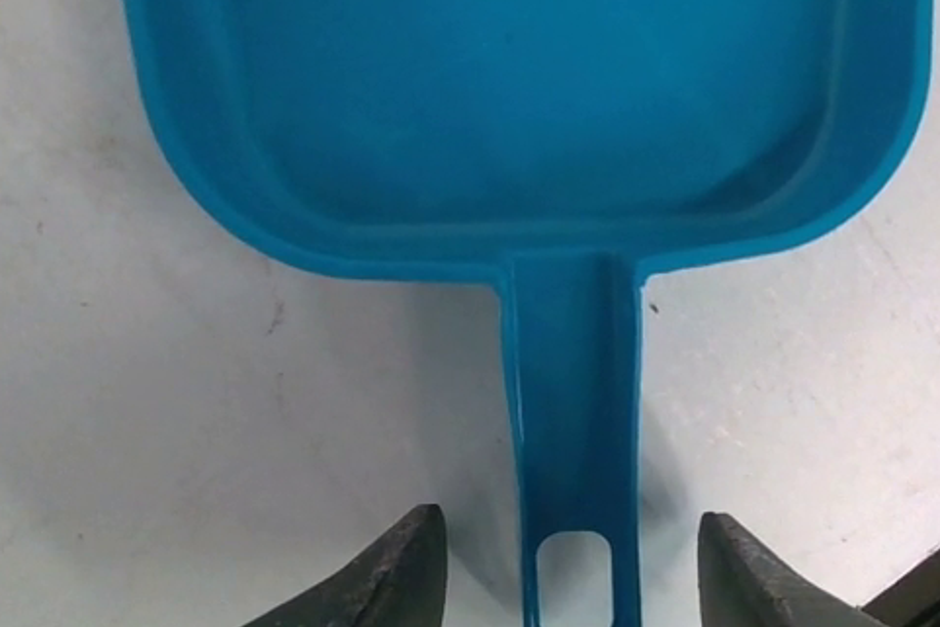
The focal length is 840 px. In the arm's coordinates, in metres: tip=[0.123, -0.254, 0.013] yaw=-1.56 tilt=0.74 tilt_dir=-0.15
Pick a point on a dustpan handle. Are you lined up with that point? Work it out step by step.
Dustpan handle: at (571, 293)
Going straight down, the gripper lands at: (576, 535)
Error right in the picture ≈ -0.002 m
Error up in the picture ≈ 0.042 m
Picture right, in the arm's axes = (cos(yaw), sin(yaw)) = (cos(-1.56), sin(-1.56)) = (0.011, -1.000)
Picture up, in the arm's axes = (-sin(yaw), cos(yaw)) = (1.000, 0.011)
Move = error right * picture right + error up * picture up = -0.002 * (0.011, -1.000) + 0.042 * (1.000, 0.011) = (0.042, 0.002) m
New position = tip + move = (0.123, -0.254) + (0.042, 0.002) = (0.165, -0.252) m
Length of the move = sqrt(0.042^2 + 0.002^2) = 0.042 m
Lined up (within 0.02 m)? 0.042 >= 0.02, so no
